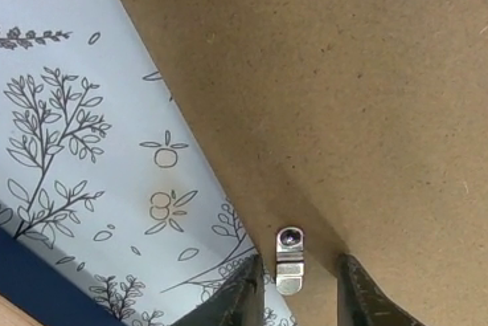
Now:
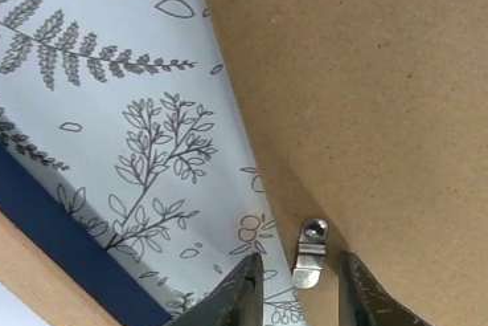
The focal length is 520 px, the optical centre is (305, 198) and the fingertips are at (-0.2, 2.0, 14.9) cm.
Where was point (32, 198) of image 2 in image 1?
out of view
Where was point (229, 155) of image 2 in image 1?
[125, 131]
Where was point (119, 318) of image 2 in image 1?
[24, 307]
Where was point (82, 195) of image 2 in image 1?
out of view
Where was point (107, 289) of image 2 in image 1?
[12, 277]
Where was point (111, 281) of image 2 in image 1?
[20, 269]
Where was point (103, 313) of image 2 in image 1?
[5, 302]
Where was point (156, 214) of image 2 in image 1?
[60, 196]
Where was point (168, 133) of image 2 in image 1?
[56, 110]
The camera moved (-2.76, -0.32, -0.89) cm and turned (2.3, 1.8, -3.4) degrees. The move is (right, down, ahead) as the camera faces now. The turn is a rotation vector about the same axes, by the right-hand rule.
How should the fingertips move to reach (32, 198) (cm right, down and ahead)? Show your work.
Match in image 1: out of view, so can't triangulate
Estimated depth: about 13.0 cm
Right of the camera = (x - centre x) * depth / focal length = (32 - 305) * 13.0 / 520 = -6.8 cm
Down from the camera = (y - centre y) * depth / focal length = (198 - 198) * 13.0 / 520 = 0.0 cm
Offset = (right, down, depth) - fingertips = (-6.8, 0.0, 13.0) - (-0.2, 2.0, 14.9) = (-6.6, -2.0, -1.9) cm
Between the fingers? no
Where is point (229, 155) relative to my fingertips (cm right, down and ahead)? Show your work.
Match in image 1: (125, 131)
Lens distortion: small
Corrected for the turn = (125, 131) rotated by (-2.3, -1.8, 3.4) degrees = (111, 140)
Shift in x = 111 - 229 = -118 px
Pixels from centre = 111 - 305 = -194 px
Depth = (focal length * move right - pixels from centre * move ahead) / shift = (520 * (-2.76) - (-194) * (-0.89)) / (-118) = (-1435.2 - 172.66) / (-118) = -1607.86 / (-118) = 13.6 cm
Right of the camera = (x - centre x) * depth / focal length = (229 - 305) * 13.6 / 520 = -2.0 cm
Down from the camera = (y - centre y) * depth / focal length = (155 - 198) * 13.6 / 520 = -1.1 cm
Offset = (right, down, depth) - fingertips = (-2.0, -1.1, 13.6) - (-0.2, 2.0, 14.9) = (-1.8, -3.1, -1.3) cm
Between the fingers? no
